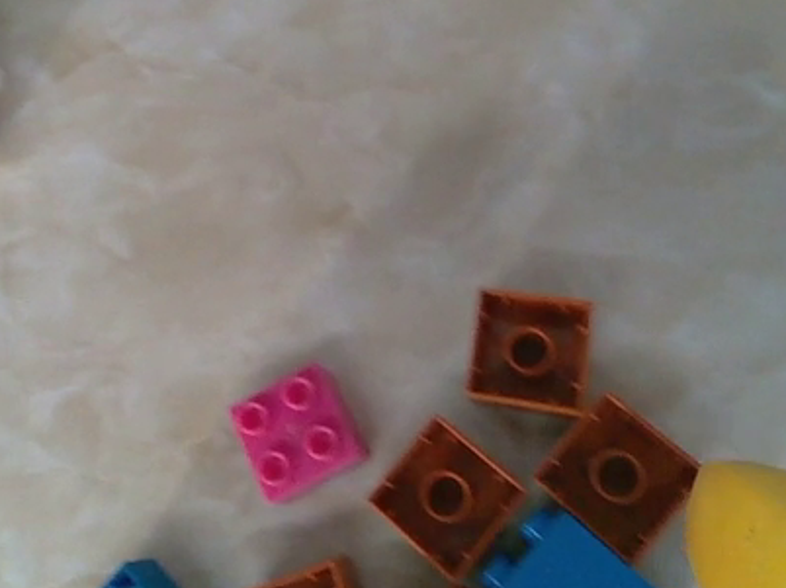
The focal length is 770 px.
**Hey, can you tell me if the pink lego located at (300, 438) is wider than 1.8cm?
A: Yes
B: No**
A

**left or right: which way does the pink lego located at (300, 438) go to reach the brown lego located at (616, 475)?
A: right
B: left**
A

